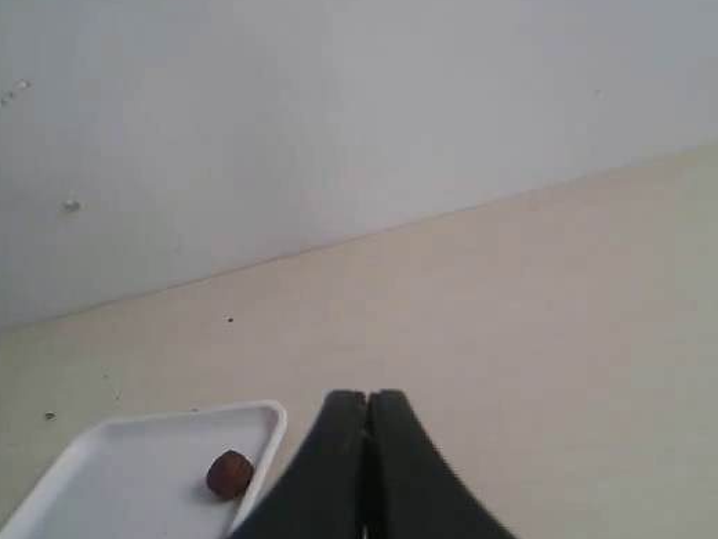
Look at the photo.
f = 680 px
Input: The tray located at <90, 499> and point <61, 126>: distance?
a: 0.386 metres
b: 0.200 metres
c: 1.434 metres
d: 0.744 metres
Output: a: 0.386 metres
Input: The tray located at <90, 499> vs point <565, 145>: is the first one farther from the camera?
a: No
b: Yes
Output: a: No
Input: What's the camera's distance to point <591, 397>?
a: 0.222 metres
b: 0.407 metres
c: 0.747 metres
d: 1.370 metres
Output: b: 0.407 metres
Input: Tell me which of point <75, 293> and point <61, 126> sits nearer to the lens.
a: point <75, 293>
b: point <61, 126>
Output: b: point <61, 126>
Input: Depth estimate for point <282, 79>, please.
a: 0.640 metres
b: 1.264 metres
c: 0.899 metres
d: 1.776 metres
Output: a: 0.640 metres
Input: Depth reading at point <75, 513>?
a: 1.023 metres
b: 0.216 metres
c: 0.470 metres
d: 2.228 metres
Output: c: 0.470 metres
